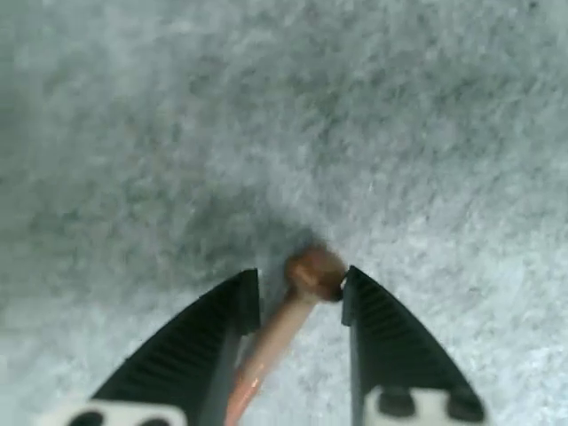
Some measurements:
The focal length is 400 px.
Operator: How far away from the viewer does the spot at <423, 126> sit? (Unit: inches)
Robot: Roughly 4.8 inches from the viewpoint.
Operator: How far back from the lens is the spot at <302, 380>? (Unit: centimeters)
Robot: The spot at <302, 380> sits about 14.9 centimeters away.
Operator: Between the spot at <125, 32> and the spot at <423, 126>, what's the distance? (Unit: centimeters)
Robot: roughly 8.5 centimeters
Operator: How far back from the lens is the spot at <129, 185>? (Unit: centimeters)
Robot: The depth is 11.0 centimeters.
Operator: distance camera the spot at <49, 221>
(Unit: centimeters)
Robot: It's about 10.9 centimeters away.
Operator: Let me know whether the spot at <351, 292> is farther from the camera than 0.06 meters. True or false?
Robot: true
